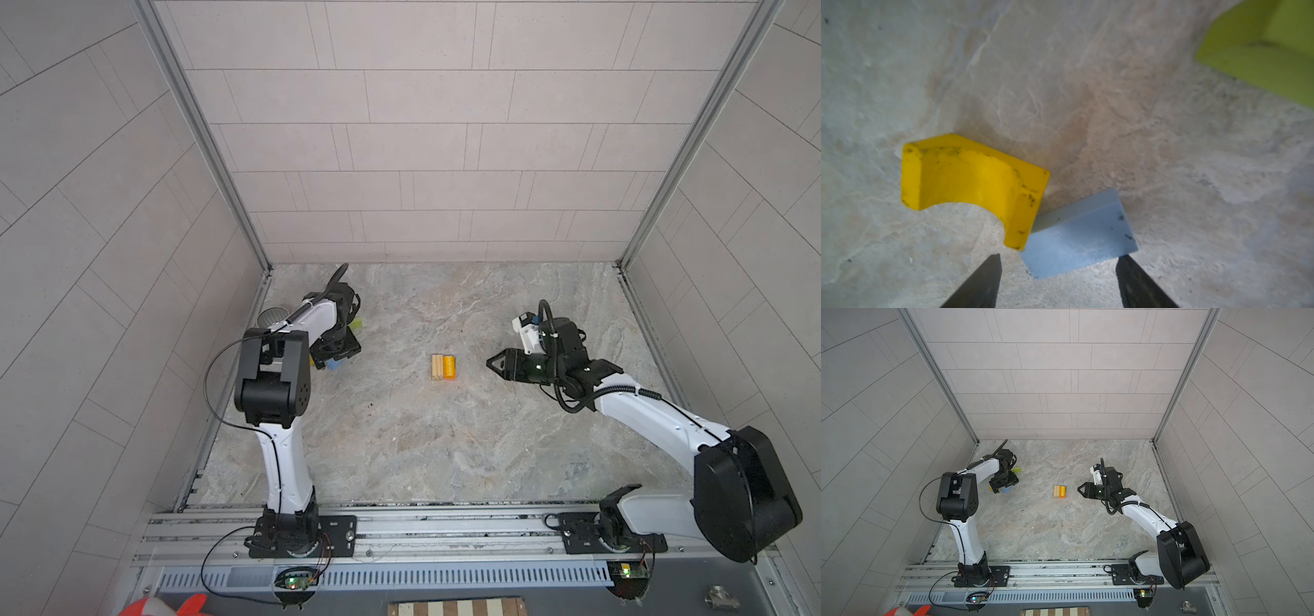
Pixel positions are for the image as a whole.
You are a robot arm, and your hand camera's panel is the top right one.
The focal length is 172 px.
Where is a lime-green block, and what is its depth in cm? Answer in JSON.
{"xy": [1260, 53], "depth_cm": 5.4}
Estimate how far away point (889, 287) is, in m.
0.142
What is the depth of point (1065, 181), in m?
0.096
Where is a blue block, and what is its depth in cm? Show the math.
Pixel: (1079, 240)
Edge pixels: (1022, 258), (1126, 218)
Size in the image = √((1126 − 1022)² + (258 − 218)²) = 111 px
True size ≈ 6.0 cm
Distance from the camera = focal length × true size / size in the image = 172 × 6.0 / 111 = 9.3 cm
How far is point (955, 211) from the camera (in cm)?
11.1
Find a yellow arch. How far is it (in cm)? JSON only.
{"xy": [970, 181], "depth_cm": 8.8}
